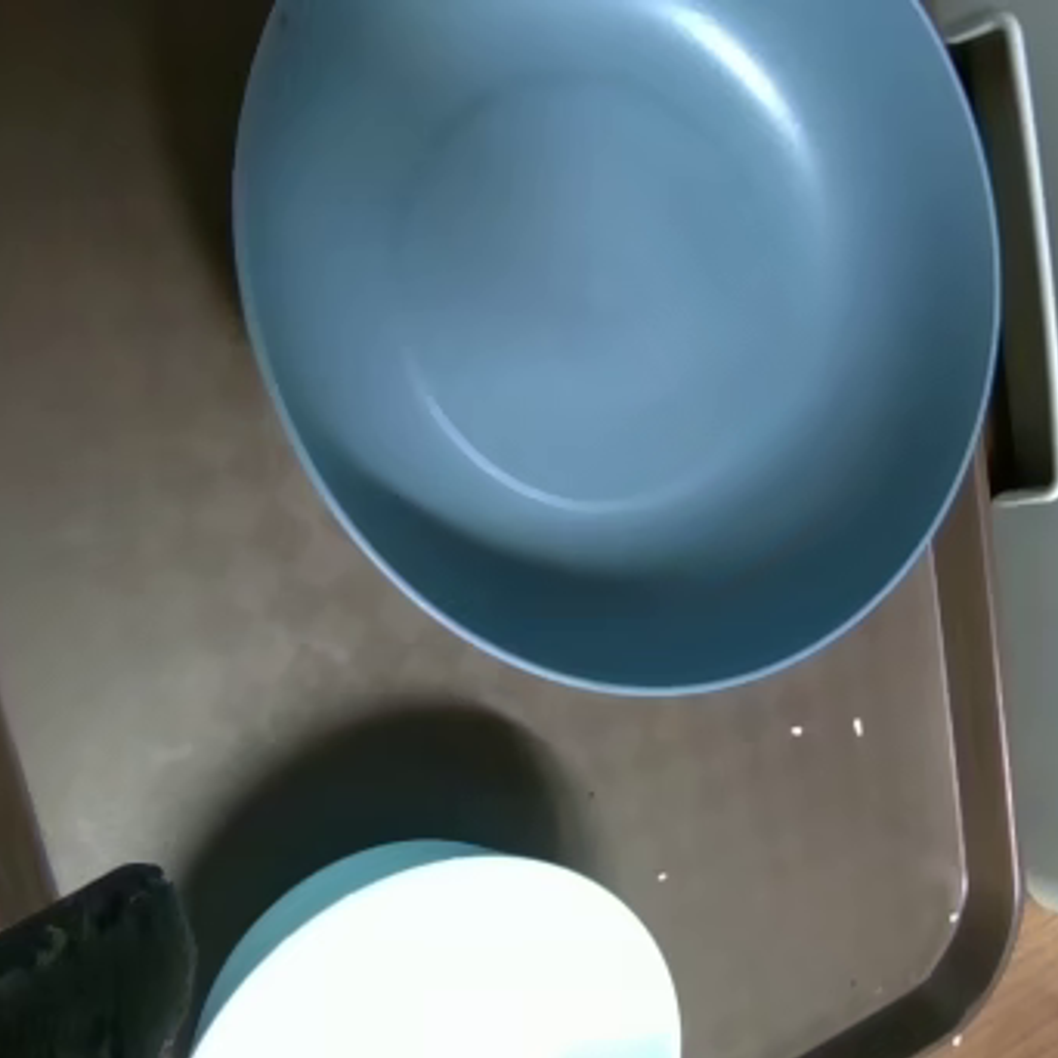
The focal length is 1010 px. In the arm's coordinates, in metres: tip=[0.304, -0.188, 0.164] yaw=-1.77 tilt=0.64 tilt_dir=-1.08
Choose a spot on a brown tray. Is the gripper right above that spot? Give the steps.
Brown tray: pixel (193, 706)
Spot straight below the gripper: (274, 654)
Error right in the image: about -0.018 m
Error up in the image: about -0.012 m
Image right, in the arm's axes = (cos(yaw), sin(yaw)) = (cos(-1.77), sin(-1.77)) = (-0.198, -0.980)
Image up, in the arm's axes = (-sin(yaw), cos(yaw)) = (0.980, -0.198)
Move = error right * image right + error up * image up = -0.018 * (-0.198, -0.980) + (-0.012) * (0.980, -0.198) = (-0.008, 0.020) m
New position = tip + move = (0.304, -0.188) + (-0.008, 0.020) = (0.296, -0.168) m
Length of the move = sqrt((-0.008)^2 + 0.020^2) = 0.022 m
Lined up (within 0.02 m)? 0.022 >= 0.02, so no
